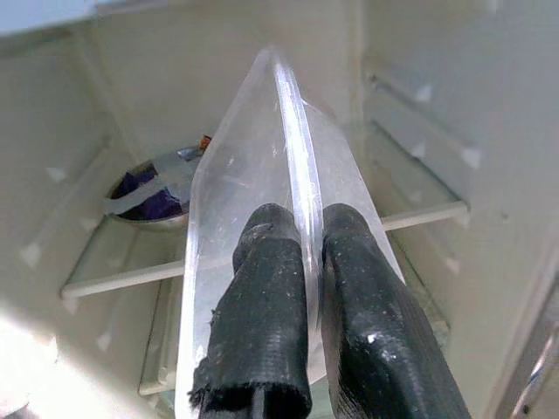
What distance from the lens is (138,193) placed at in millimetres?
387

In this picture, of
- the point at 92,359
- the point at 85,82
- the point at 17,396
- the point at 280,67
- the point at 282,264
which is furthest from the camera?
the point at 85,82

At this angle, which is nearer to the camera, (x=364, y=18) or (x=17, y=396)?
(x=17, y=396)

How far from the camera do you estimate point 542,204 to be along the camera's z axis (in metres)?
0.234

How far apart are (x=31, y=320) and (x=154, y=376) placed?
0.565ft

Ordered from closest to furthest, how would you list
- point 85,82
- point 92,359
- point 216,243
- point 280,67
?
point 280,67, point 216,243, point 92,359, point 85,82

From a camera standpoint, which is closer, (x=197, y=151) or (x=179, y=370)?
(x=179, y=370)

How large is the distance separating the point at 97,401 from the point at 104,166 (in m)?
0.256

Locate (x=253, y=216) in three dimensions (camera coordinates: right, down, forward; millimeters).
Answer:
(-6, 3, 88)

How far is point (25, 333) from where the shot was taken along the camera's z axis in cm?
27.3

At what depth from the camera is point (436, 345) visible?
0.060 m

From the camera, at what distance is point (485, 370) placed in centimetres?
34.9

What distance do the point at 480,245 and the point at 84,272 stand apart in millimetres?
370

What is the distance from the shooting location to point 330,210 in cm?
9.0

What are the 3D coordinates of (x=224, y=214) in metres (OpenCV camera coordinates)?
(-0.031, 0.005, 0.201)

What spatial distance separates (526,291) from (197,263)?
0.246 meters

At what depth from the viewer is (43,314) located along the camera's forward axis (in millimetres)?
294

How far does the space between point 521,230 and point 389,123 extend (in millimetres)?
212

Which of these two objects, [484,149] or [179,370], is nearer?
[179,370]

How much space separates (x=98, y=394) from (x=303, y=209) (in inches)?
14.20

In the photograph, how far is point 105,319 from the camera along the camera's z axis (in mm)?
374

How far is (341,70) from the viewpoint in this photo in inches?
18.67

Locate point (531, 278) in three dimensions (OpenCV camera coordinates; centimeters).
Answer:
(18.6, 5.4, 26.1)
